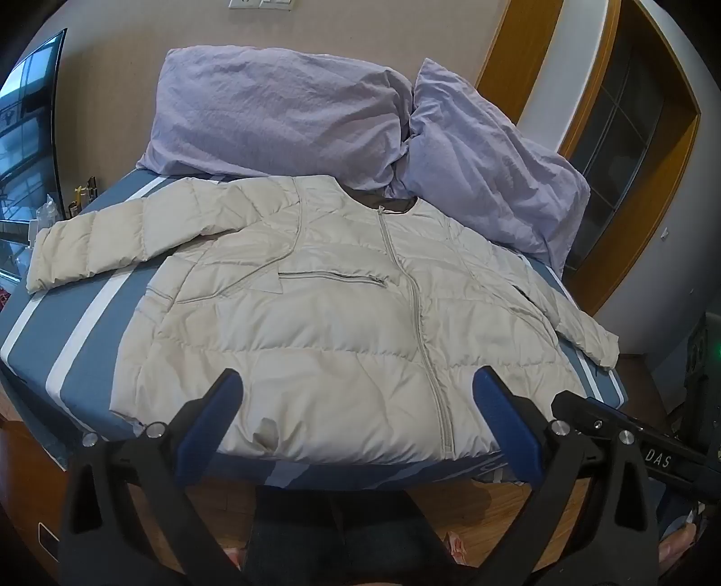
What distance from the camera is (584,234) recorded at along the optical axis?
4.057 feet

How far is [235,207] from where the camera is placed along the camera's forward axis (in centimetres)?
37.3

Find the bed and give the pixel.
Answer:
[76, 333]

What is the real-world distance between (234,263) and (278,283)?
6.2 centimetres

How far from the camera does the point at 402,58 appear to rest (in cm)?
48.8

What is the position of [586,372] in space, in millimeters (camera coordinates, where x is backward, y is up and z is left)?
(-394, -153, -451)

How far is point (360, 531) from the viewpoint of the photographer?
333mm

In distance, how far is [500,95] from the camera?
1.762ft

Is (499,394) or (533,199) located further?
(533,199)

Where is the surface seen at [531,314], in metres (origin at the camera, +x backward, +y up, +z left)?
(-0.390, -0.032, -0.282)

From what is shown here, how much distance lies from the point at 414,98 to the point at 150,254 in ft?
2.074

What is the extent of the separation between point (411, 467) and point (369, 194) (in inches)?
20.48

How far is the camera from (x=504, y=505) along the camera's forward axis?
2.285ft

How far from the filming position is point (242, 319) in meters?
0.241

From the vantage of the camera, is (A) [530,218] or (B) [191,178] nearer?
(B) [191,178]

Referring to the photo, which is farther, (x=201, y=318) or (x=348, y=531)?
(x=348, y=531)

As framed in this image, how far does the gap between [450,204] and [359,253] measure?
36.0 centimetres

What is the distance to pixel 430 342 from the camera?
0.988 feet
